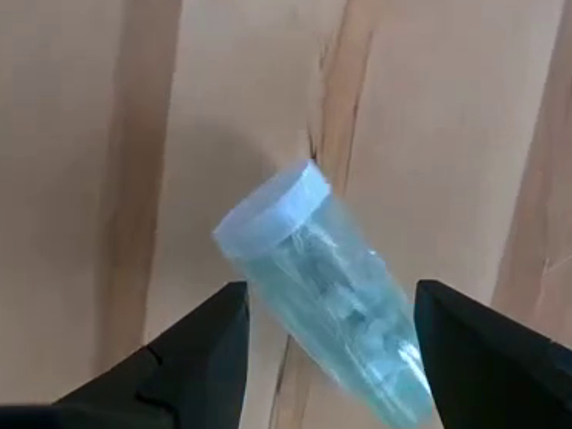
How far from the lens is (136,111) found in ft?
0.382

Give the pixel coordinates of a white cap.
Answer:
[273,210]

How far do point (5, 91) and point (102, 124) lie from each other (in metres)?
0.022

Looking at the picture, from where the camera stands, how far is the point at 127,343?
0.128 m

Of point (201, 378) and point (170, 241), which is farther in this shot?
point (170, 241)

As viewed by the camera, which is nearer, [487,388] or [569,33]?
[487,388]

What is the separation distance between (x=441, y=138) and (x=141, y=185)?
0.074 m

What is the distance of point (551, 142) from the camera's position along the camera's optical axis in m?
0.124

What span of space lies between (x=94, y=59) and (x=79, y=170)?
26mm

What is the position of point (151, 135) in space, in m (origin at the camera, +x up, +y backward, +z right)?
(0.019, -0.118, -0.031)

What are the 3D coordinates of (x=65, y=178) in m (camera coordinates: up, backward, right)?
(0.009, -0.118, -0.052)

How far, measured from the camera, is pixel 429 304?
3.77 inches

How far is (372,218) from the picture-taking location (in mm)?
125

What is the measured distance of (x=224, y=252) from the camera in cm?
11.6

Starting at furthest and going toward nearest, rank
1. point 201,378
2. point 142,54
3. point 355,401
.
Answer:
point 355,401, point 142,54, point 201,378

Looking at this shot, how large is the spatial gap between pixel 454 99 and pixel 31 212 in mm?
105

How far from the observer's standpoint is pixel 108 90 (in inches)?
4.53

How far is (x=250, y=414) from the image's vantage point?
135 mm
